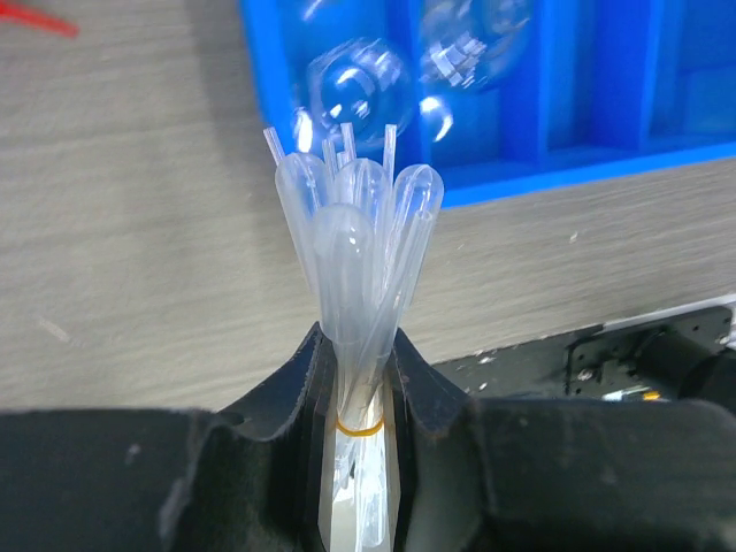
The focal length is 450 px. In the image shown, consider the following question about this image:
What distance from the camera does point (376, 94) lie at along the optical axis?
0.854ft

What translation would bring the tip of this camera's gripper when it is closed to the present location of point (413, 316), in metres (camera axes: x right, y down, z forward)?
(0.042, 0.015, 0.242)

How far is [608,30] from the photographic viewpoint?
1.063ft

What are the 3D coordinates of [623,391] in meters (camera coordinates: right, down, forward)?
(0.273, 0.121, 0.480)

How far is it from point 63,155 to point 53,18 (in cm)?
7.8

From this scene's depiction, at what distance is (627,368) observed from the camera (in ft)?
1.523

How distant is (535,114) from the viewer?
11.73 inches

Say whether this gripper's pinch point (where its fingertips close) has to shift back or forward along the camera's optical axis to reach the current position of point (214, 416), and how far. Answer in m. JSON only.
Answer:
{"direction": "back", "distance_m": 0.113}

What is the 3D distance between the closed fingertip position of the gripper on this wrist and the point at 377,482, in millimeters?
54

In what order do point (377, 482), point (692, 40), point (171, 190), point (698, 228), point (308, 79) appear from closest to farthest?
1. point (377, 482)
2. point (308, 79)
3. point (171, 190)
4. point (692, 40)
5. point (698, 228)

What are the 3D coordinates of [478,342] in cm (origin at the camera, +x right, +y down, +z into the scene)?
(10.2, 5.9, 41.8)

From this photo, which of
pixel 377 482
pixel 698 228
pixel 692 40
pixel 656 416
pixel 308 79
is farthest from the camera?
pixel 698 228

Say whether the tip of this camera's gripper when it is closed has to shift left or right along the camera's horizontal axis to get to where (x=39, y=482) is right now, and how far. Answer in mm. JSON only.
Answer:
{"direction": "left", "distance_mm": 19}

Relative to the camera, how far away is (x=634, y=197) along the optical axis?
1.340 feet

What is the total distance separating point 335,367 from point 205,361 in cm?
27.6

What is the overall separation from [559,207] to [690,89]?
0.133 metres

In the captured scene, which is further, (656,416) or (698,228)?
(698,228)

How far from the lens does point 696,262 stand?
0.455 metres

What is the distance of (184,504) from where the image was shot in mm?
31

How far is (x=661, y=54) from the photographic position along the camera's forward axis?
0.364 metres

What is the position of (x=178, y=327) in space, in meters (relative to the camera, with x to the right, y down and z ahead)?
(-0.145, 0.037, 0.343)

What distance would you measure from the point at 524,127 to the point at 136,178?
26.8cm

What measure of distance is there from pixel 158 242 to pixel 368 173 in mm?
256

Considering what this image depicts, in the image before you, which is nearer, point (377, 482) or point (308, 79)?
point (377, 482)

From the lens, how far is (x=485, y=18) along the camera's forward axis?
252 millimetres

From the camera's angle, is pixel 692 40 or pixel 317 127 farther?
pixel 692 40
